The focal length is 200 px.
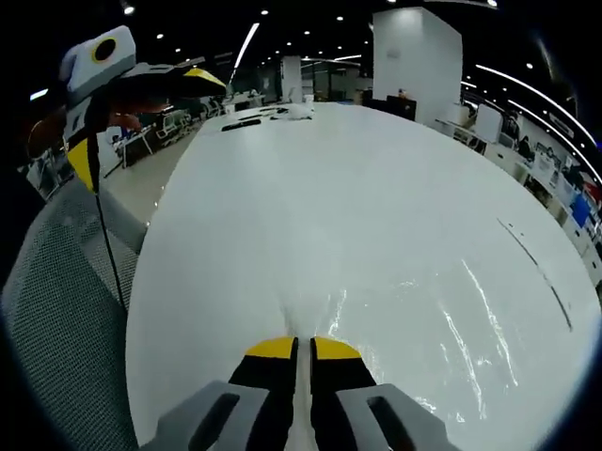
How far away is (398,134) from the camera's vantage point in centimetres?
58.2

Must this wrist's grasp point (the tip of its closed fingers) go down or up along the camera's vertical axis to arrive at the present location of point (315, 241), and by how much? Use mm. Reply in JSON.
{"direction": "up", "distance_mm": 56}

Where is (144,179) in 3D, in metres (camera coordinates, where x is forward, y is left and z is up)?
(2.521, 2.749, 1.073)

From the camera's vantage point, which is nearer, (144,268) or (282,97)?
(144,268)

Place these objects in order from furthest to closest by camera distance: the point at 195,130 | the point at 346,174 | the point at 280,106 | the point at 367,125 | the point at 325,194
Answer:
the point at 195,130 > the point at 280,106 > the point at 367,125 > the point at 346,174 > the point at 325,194

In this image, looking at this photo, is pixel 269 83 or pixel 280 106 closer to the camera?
pixel 280 106

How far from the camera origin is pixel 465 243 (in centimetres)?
20.0

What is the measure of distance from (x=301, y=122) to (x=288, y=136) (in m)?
0.22

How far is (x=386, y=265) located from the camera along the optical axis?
18.5 cm

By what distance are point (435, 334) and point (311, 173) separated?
0.978 ft

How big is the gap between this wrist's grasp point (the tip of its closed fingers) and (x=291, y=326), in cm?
3.0

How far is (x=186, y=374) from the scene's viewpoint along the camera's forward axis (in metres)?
0.11

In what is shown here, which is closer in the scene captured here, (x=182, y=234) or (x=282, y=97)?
(x=182, y=234)

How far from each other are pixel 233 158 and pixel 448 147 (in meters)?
0.77

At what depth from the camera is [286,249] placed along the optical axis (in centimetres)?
20.5

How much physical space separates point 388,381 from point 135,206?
296.3 cm

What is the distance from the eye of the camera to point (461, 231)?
0.22 meters

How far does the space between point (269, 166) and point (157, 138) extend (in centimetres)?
539.3

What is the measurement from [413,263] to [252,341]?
0.564 feet

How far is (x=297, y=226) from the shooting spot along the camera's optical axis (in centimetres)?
23.0

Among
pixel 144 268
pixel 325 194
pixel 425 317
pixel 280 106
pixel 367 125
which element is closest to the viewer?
pixel 425 317

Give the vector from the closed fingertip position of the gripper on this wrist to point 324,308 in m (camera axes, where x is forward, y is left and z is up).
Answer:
(0.029, -0.007, -0.001)

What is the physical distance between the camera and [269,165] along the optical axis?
1.179ft

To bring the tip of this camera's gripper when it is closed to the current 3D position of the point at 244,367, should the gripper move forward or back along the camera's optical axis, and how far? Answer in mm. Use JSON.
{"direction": "back", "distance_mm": 54}

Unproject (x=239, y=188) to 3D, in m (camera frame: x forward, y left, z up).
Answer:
(0.301, 0.101, 0.085)

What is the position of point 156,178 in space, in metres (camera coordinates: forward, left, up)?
(2.485, 2.384, 1.039)

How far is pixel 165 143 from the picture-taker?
3741 millimetres
